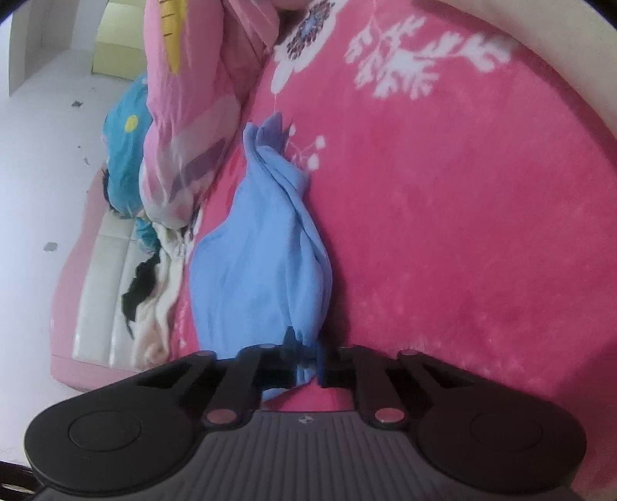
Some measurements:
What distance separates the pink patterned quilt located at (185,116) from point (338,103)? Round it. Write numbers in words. thirty-eight centimetres
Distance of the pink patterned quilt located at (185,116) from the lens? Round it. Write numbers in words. forty-four centimetres
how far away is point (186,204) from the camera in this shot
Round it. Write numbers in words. sixty-nine centimetres
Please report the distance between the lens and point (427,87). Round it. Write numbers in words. twelve centimetres
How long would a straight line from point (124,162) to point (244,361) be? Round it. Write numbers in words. ninety centimetres
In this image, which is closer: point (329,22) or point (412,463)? point (412,463)
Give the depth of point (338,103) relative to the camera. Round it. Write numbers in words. twenty centimetres
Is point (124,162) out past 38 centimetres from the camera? yes
